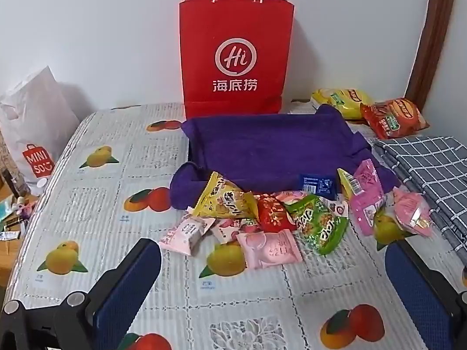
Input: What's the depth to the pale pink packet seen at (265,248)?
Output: roughly 32.8 cm
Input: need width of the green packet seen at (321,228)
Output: roughly 5.8 cm
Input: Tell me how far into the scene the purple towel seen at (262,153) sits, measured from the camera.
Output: roughly 50.8 cm
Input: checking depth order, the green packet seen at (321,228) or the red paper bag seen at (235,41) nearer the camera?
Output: the green packet
